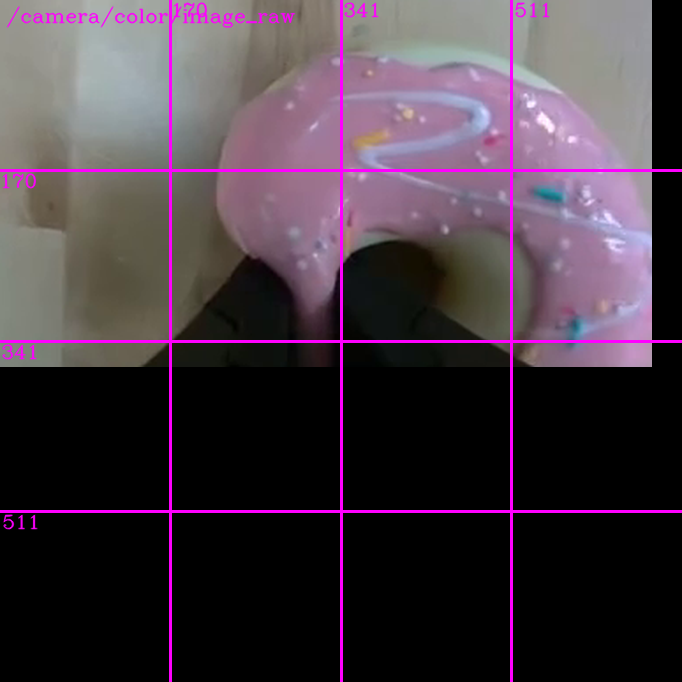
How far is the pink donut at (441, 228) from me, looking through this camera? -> The camera is 9.2 centimetres from the pink donut at (441, 228).
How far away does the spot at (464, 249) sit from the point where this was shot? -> Approximately 9.8 centimetres.
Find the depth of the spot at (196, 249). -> 11.6 centimetres.
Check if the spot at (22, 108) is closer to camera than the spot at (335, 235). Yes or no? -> No.
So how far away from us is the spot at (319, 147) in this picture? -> Roughly 8.7 centimetres from the viewpoint.
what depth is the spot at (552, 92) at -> Roughly 9.7 centimetres.
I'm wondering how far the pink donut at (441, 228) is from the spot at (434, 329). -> Close to 2.5 centimetres.
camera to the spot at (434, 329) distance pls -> Close to 7.0 centimetres.
